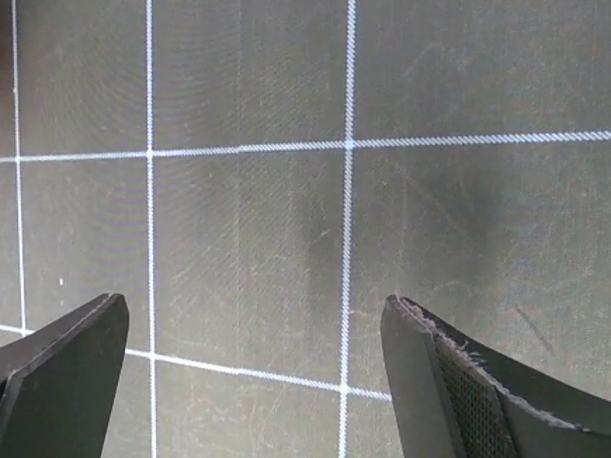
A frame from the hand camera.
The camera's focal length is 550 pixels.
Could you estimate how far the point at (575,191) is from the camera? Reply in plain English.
The z-distance from the camera to the point at (575,191) is 20.6cm.
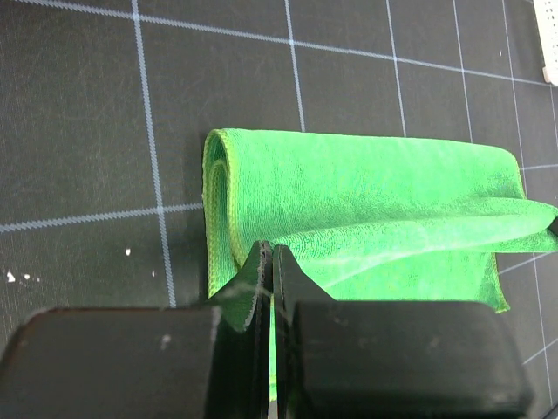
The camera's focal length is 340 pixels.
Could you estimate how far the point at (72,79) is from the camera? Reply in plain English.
The z-distance from the camera to the point at (72,79) is 17.0cm.
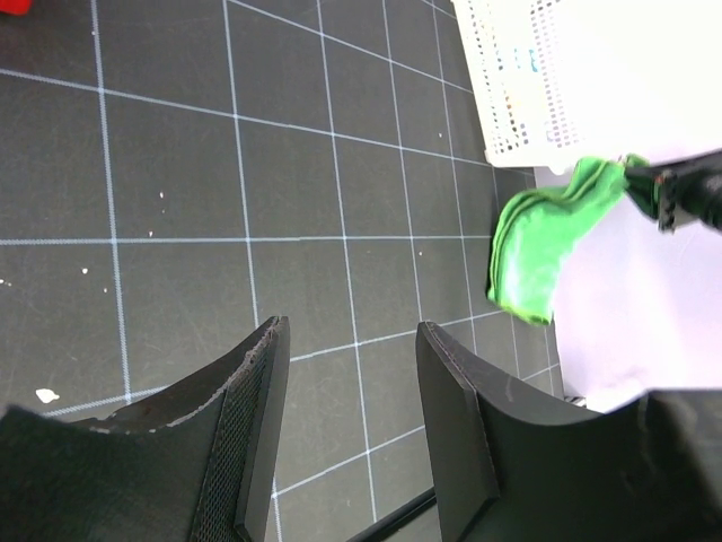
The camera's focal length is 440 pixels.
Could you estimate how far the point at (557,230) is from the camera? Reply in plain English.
The z-distance from the camera to the point at (557,230) is 62.9cm.
